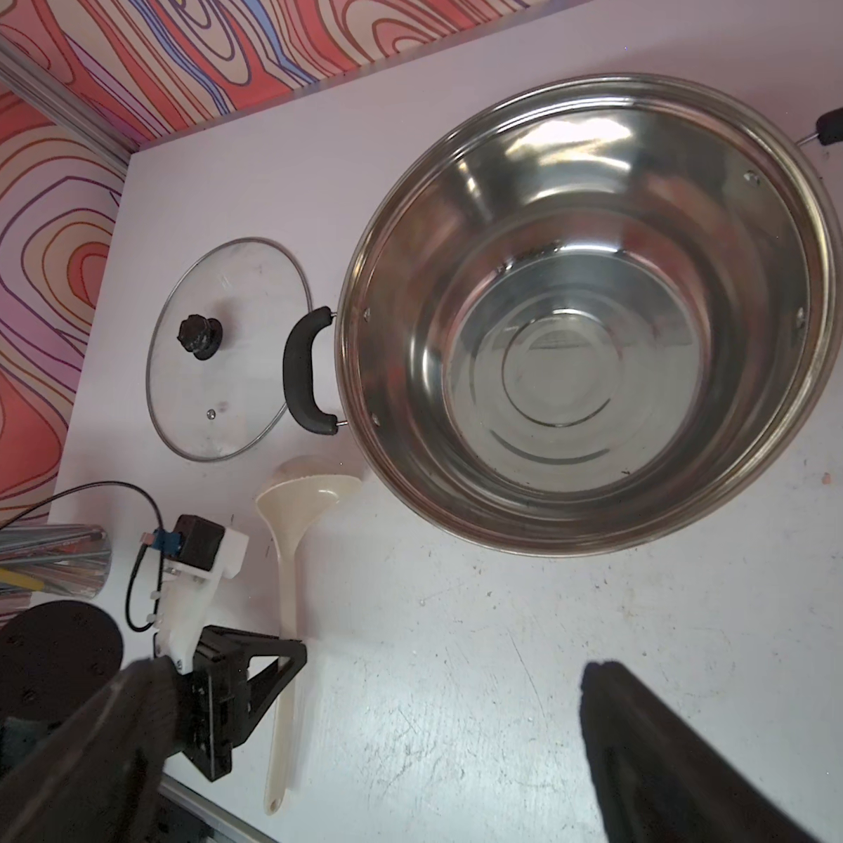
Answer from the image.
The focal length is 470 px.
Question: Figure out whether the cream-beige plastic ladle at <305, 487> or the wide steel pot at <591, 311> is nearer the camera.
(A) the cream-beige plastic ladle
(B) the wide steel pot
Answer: B

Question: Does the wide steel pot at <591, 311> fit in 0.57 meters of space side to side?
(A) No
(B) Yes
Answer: B

